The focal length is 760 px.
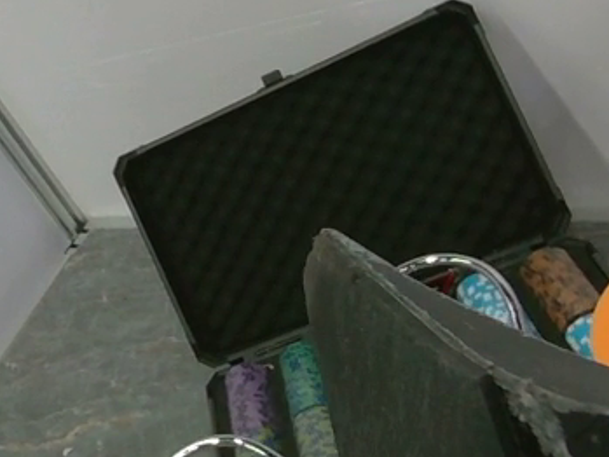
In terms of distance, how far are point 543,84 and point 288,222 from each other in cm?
24.5

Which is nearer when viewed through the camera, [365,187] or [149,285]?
[365,187]

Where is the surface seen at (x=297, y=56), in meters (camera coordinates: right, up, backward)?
(-0.008, 0.170, -0.753)

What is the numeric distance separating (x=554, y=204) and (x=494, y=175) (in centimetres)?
5.0

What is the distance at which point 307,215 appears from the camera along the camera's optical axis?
2.240 feet

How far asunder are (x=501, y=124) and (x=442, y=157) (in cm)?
5.3

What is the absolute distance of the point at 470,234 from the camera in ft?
2.229

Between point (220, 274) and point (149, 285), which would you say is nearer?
point (220, 274)

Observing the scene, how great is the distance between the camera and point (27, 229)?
102.6 cm

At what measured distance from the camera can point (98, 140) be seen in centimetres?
94.5

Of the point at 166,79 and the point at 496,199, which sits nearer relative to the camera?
the point at 496,199

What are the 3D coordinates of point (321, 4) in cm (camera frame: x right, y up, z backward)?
(1.5, 20.7, -70.1)

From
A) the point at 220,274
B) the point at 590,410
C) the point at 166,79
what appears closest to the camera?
the point at 590,410

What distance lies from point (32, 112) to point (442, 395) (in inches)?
37.39

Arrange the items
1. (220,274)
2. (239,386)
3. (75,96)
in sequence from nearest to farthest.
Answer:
(239,386) < (220,274) < (75,96)

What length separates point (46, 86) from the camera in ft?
2.954

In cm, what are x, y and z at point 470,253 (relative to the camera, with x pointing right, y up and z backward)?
(13.3, -1.9, -68.1)

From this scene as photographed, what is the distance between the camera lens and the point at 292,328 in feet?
2.276

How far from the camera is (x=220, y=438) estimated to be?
624mm

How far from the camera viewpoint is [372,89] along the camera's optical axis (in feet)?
2.146

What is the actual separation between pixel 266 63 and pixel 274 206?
0.572 feet

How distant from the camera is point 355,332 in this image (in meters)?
0.125
